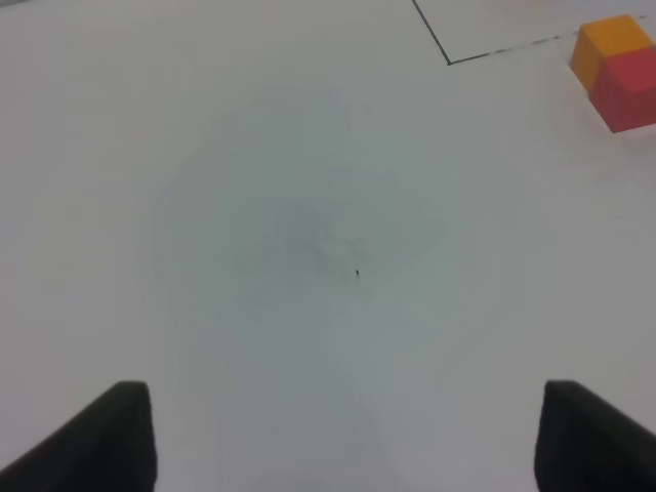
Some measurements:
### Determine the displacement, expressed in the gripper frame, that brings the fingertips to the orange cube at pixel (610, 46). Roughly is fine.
208 millimeters to the right, 31 millimeters up and 395 millimeters forward.

